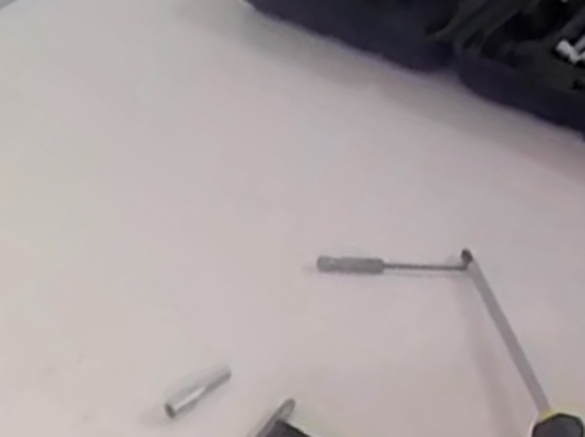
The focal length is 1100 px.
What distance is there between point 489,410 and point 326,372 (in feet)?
0.247

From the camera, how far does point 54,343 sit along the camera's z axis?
1.685ft

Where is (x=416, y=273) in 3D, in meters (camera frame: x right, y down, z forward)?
(0.061, 0.027, 0.538)

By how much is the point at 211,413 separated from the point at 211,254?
111 mm

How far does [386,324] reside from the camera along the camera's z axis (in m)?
0.518

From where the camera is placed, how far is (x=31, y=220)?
560 millimetres

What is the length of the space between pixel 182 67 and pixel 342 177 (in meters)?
0.147

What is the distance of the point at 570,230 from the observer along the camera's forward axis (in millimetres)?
581

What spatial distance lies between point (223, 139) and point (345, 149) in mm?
77

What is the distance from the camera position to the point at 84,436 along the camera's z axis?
0.468 metres

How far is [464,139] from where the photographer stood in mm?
607

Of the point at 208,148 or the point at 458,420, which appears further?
the point at 208,148

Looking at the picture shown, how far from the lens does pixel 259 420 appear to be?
47.5 cm

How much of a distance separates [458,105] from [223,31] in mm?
175

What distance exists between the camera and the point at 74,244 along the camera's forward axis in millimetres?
555

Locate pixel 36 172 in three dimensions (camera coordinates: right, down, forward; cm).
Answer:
(-13.4, -2.4, 58.1)

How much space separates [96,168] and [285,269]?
0.425 feet

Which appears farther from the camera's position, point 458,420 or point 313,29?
point 313,29

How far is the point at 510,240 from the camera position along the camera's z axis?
58.4cm

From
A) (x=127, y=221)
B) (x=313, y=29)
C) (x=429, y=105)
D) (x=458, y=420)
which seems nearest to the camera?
(x=458, y=420)

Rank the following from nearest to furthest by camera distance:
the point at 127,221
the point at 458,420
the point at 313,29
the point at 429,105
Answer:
the point at 458,420, the point at 127,221, the point at 429,105, the point at 313,29

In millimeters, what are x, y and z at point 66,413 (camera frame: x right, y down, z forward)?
(-101, 87, 483)
